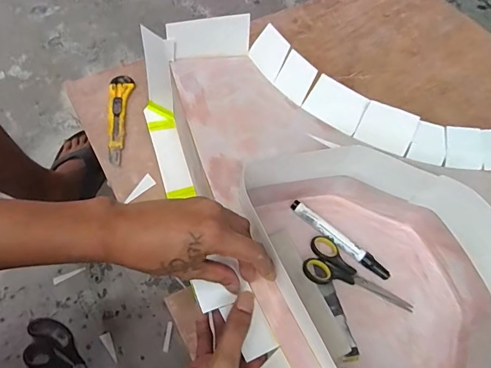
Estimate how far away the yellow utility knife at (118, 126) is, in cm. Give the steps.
Opposite edges: (127, 76), (111, 163)
Real size across the line of sight ≈ 14.4 cm
Size in the image = √((127 − 111)² + (163 − 76)²) = 88 px
Focal length ≈ 400 px
Depth = focal length × real size / size in the image = 400 × 14.4 / 88 = 65.5 cm
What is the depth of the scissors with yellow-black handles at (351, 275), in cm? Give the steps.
Opposite edges: (316, 235), (410, 312)
Real size across the line of sight ≈ 14.8 cm
Size in the image = √((410 − 316)² + (312 − 235)²) = 122 px
Depth = focal length × real size / size in the image = 400 × 14.8 / 122 = 48.5 cm
